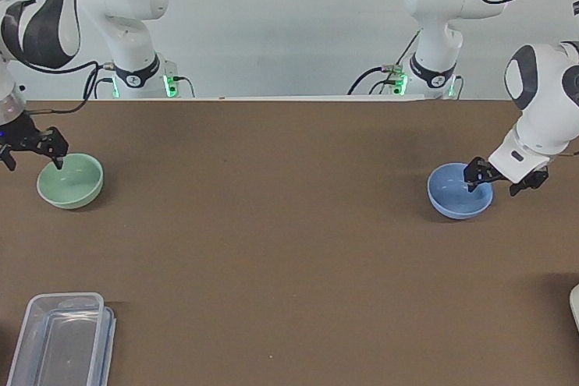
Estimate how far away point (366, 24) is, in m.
1.811
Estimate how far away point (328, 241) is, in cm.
100.7
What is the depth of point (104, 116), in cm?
120.4
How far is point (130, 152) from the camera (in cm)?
113.8
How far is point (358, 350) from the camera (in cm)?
87.7
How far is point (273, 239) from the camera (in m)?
1.006
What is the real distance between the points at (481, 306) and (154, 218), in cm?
69.1
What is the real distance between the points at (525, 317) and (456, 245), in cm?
18.8
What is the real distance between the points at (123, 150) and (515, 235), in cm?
90.4
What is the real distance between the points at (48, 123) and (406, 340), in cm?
97.0
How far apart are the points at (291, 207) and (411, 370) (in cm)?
40.8
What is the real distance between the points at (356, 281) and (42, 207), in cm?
69.1
